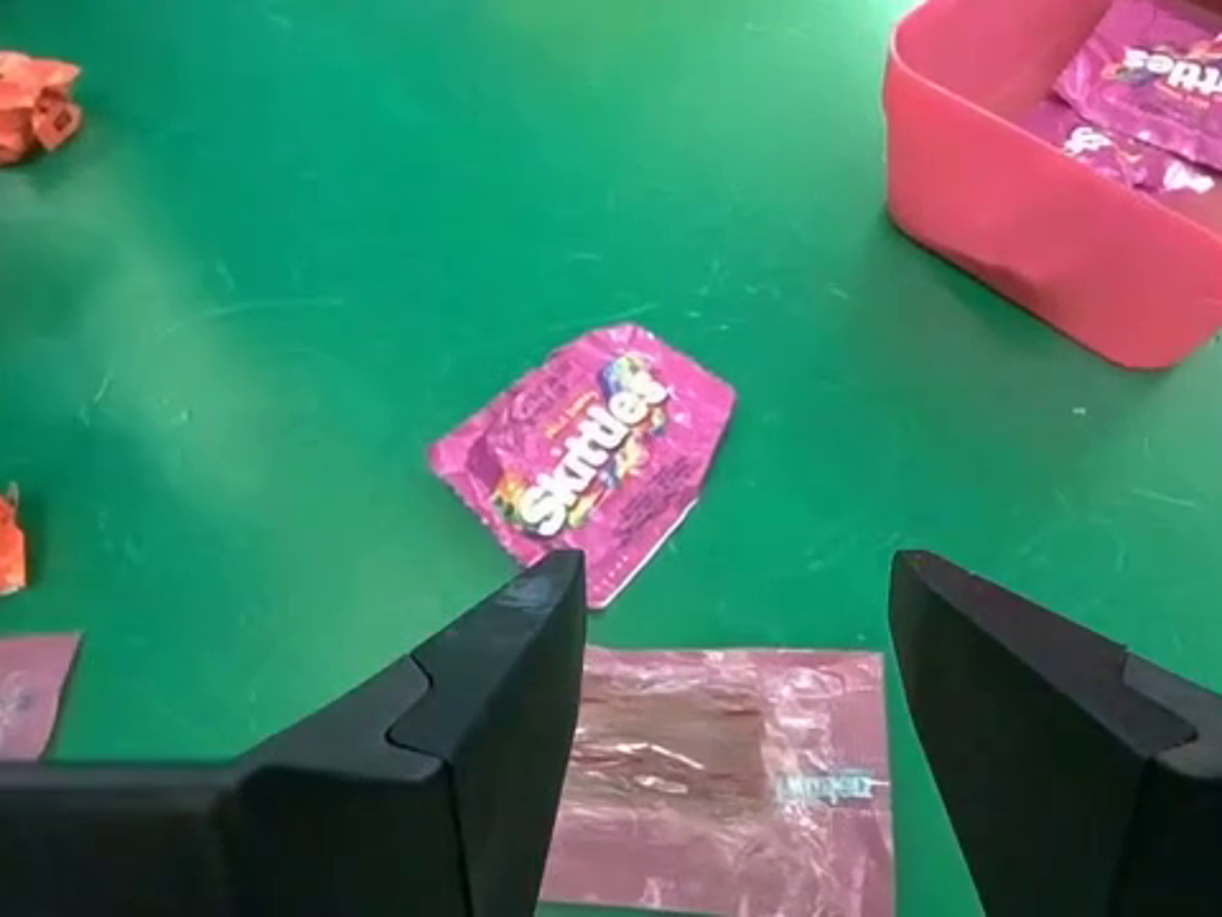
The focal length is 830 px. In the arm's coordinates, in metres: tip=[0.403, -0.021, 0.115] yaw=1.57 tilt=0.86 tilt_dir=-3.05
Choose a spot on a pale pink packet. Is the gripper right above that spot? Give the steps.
Pale pink packet: at (726, 806)
Going straight down, the gripper lands at: (773, 746)
Gap right in the image ≈ -0.012 m
Gap up in the image ≈ -0.014 m
Image right, in the arm's axes = (cos(yaw), sin(yaw)) = (cos(1.57), sin(1.57)) = (0.001, 1.000)
Image up, in the arm's axes = (-sin(yaw), cos(yaw)) = (-1.000, 0.001)
Move = gap right × image right + gap up × image up = -0.012 × (0.001, 1.000) + (-0.014) × (-1.000, 0.001) = (0.014, -0.012) m
Goal = tip + move = (0.403, -0.021) + (0.014, -0.012) = (0.417, -0.033) m
Length of the move = √(0.014² + (-0.012)²) = 0.018 m
Lined up (within 0.02 m)? 0.018 < 0.02, so yes
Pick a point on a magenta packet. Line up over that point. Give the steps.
Magenta packet: at (579, 457)
Going straight down, the gripper lands at: (773, 746)
Gap right in the image ≈ -0.053 m
Gap up in the image ≈ 0.080 m
Image right, in the arm's axes = (cos(yaw), sin(yaw)) = (cos(1.57), sin(1.57)) = (0.001, 1.000)
Image up, in the arm's axes = (-sin(yaw), cos(yaw)) = (-1.000, 0.001)
Move = gap right × image right + gap up × image up = -0.053 × (0.001, 1.000) + 0.080 × (-1.000, 0.001) = (-0.080, -0.053) m
Goal = tip + move = (0.403, -0.021) + (-0.080, -0.053) = (0.323, -0.074) m
Length of the move = √((-0.080)² + (-0.053)²) = 0.096 m
Already lined up (within 0.02 m)? 0.096 ≥ 0.02, so no
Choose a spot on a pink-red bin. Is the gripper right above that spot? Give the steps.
Pink-red bin: at (1134, 268)
Going straight down, the gripper lands at: (773, 746)
Gap right in the image ≈ 0.102 m
Gap up in the image ≈ 0.116 m
Image right, in the arm's axes = (cos(yaw), sin(yaw)) = (cos(1.57), sin(1.57)) = (0.001, 1.000)
Image up, in the arm's axes = (-sin(yaw), cos(yaw)) = (-1.000, 0.001)
Move = gap right × image right + gap up × image up = 0.102 × (0.001, 1.000) + 0.116 × (-1.000, 0.001) = (-0.116, 0.102) m
Goal = tip + move = (0.403, -0.021) + (-0.116, 0.102) = (0.287, 0.081) m
Length of the move = √((-0.116)² + 0.102²) = 0.154 m
Lined up (within 0.02 m)? 0.154 ≥ 0.02, so no
